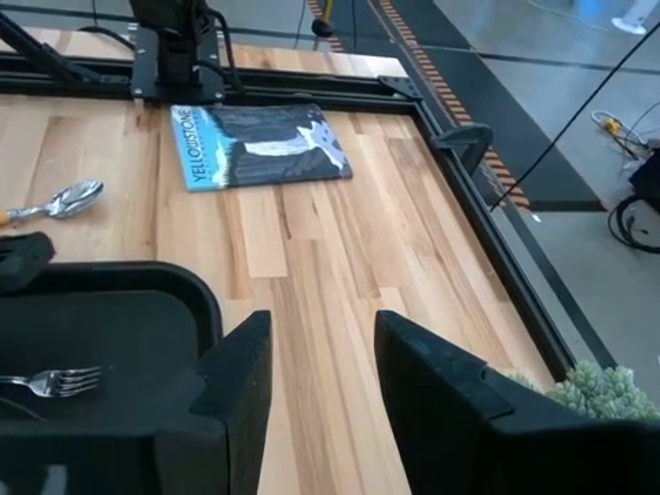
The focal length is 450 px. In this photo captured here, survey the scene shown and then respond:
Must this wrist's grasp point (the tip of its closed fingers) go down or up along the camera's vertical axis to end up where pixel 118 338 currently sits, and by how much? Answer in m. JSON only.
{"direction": "down", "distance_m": 0.061}

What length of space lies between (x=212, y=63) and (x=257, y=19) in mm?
2430

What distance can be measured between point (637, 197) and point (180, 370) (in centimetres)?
235.4

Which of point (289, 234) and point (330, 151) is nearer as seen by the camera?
point (289, 234)

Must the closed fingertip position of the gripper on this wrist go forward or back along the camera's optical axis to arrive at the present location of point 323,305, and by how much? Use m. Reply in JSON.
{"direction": "forward", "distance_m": 0.348}

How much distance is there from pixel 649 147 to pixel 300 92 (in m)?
2.739

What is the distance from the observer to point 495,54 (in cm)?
317.4

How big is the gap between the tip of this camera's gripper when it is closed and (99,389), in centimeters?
31.4

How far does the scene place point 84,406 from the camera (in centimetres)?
33.1

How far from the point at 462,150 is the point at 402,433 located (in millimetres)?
647

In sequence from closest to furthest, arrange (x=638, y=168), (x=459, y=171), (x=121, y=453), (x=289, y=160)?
1. (x=121, y=453)
2. (x=289, y=160)
3. (x=459, y=171)
4. (x=638, y=168)

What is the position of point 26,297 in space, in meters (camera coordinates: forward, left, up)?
(0.374, 0.272, -0.045)

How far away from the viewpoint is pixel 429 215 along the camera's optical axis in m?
0.589

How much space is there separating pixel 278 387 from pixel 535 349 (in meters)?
0.281

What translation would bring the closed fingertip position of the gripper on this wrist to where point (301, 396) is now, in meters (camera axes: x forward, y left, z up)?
(0.280, 0.025, -0.111)

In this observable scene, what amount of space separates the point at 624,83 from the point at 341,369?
3.807 meters

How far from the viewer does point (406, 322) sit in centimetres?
10.0

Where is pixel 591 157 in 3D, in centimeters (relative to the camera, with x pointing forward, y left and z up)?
(253.8, -140.6, 48.6)

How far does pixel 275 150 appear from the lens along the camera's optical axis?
58.8 centimetres

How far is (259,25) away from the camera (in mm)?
2706

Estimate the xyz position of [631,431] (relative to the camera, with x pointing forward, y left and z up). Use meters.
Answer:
(0.040, -0.026, -0.016)

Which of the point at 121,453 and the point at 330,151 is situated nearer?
the point at 121,453

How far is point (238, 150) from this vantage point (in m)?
0.570

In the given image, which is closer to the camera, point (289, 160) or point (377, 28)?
point (289, 160)

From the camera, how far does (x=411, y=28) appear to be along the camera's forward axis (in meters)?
3.143

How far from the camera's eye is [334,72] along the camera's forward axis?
0.753 meters

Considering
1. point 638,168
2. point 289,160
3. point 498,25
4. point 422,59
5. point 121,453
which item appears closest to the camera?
point 121,453
